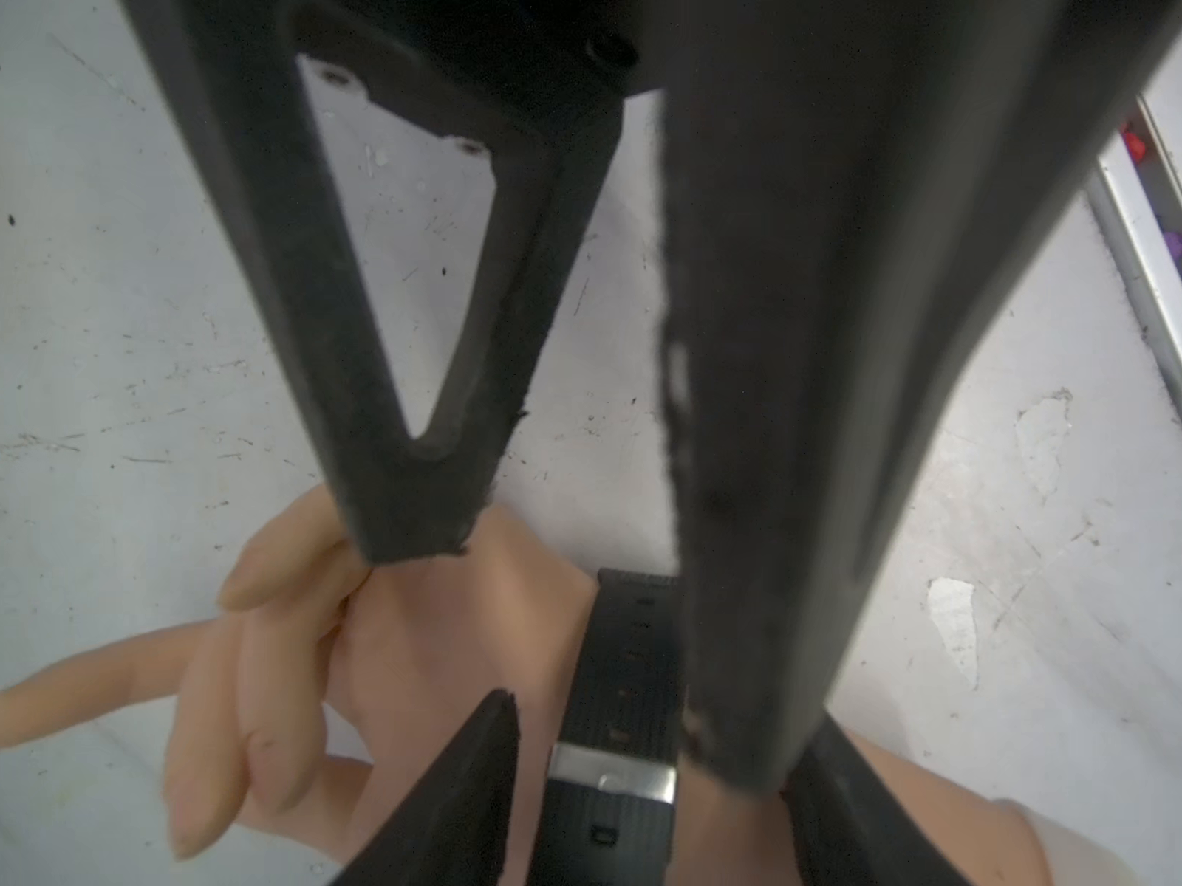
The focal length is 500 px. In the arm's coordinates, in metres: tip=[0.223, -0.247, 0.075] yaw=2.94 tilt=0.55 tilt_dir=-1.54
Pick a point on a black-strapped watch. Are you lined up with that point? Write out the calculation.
Black-strapped watch: pixel (609, 791)
Where the gripper would land: (655, 717)
Error right in the picture: about -0.006 m
Error up in the picture: about -0.006 m
Picture right, in the arm's axes = (cos(yaw), sin(yaw)) = (cos(2.94), sin(2.94)) = (-0.980, 0.200)
Picture up, in the arm's axes = (-sin(yaw), cos(yaw)) = (-0.200, -0.980)
Move = error right * picture right + error up * picture up = -0.006 * (-0.980, 0.200) + (-0.006) * (-0.200, -0.980) = (0.007, 0.005) m
Target = tip + move = (0.223, -0.247) + (0.007, 0.005) = (0.230, -0.242) m
Length of the move = sqrt(0.007^2 + 0.005^2) = 0.009 m
Lined up (within 0.02 m)? 0.009 < 0.02, so yes
